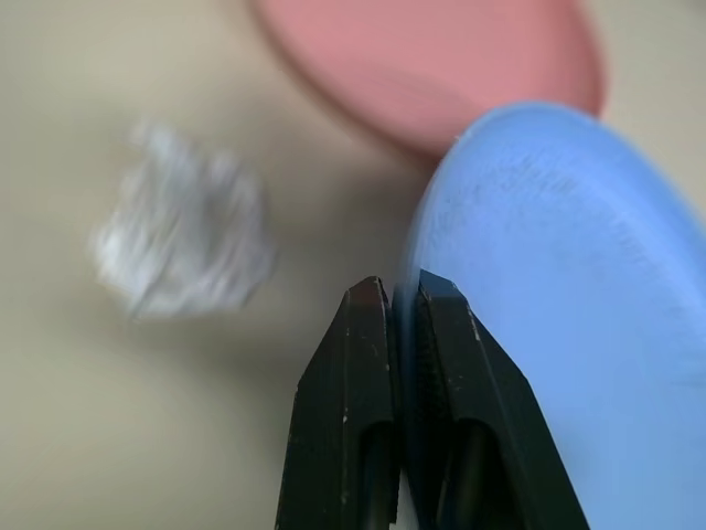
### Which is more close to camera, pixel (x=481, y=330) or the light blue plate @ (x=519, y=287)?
Pixel (x=481, y=330)

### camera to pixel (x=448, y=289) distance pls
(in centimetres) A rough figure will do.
8 centimetres

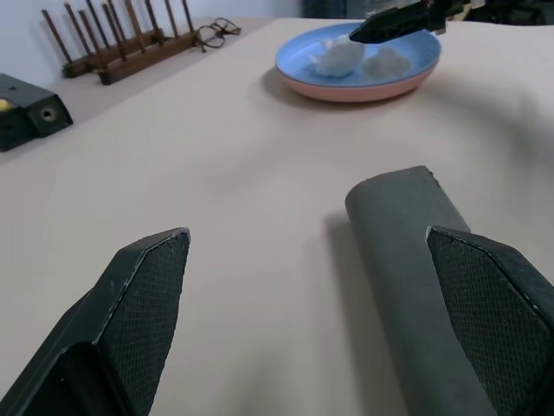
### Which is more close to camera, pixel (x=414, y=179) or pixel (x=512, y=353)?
Pixel (x=512, y=353)

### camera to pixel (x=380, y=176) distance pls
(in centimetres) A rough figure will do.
22 centimetres

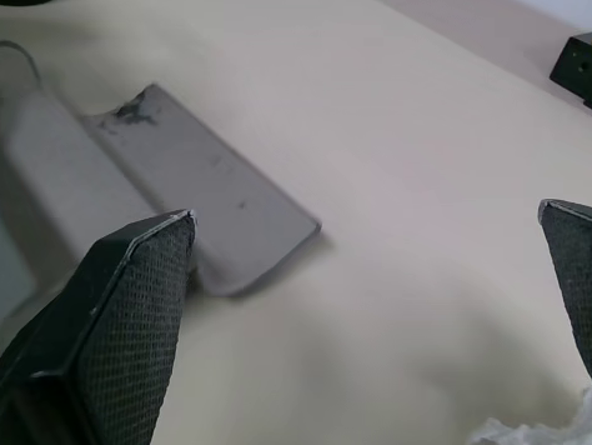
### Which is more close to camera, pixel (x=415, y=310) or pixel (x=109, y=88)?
Pixel (x=415, y=310)

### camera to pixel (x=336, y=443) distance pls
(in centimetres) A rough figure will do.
16 centimetres

